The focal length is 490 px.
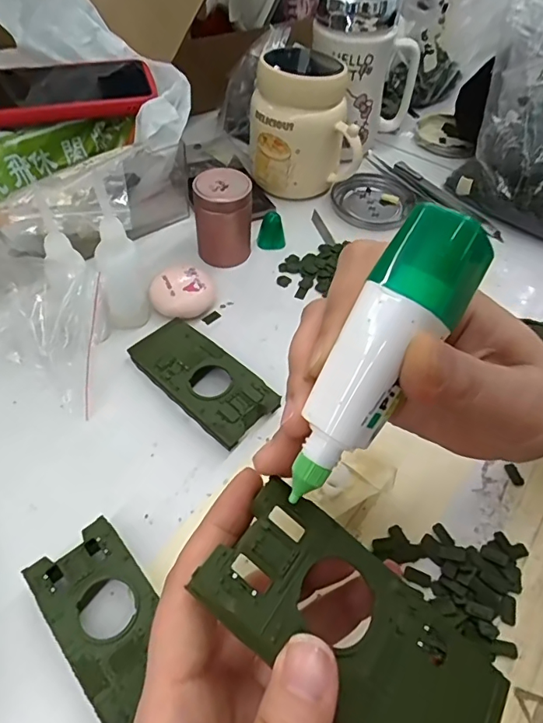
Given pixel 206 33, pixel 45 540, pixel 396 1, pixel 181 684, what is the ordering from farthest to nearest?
pixel 206 33 → pixel 396 1 → pixel 45 540 → pixel 181 684

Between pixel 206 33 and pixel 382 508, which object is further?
pixel 206 33

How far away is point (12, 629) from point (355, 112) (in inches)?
19.06

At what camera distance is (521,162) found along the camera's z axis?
0.417 metres

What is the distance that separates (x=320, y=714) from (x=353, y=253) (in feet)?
0.443

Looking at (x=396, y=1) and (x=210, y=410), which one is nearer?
(x=210, y=410)

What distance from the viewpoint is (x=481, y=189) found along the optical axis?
454 millimetres

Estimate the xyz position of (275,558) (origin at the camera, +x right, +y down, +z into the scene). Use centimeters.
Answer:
(0.1, 6.3, 15.5)

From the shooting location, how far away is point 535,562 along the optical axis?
0.894 ft

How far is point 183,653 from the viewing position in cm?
14.9

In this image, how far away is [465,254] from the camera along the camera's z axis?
141mm

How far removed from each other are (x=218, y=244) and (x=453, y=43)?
45.7 centimetres

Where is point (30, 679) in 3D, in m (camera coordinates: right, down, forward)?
(-0.112, 0.148, 0.227)

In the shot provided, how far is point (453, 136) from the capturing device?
0.550 metres

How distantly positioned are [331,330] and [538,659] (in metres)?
0.212

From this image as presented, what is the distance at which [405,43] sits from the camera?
1.497 ft

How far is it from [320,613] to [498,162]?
1.361ft

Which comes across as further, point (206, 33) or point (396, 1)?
point (206, 33)

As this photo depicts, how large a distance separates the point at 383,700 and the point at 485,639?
0.433 ft

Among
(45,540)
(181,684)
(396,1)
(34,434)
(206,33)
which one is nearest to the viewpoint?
(181,684)

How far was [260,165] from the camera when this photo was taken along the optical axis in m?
0.449

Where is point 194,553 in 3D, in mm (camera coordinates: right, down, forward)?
(-26, 65, 165)

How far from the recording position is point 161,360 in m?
0.327
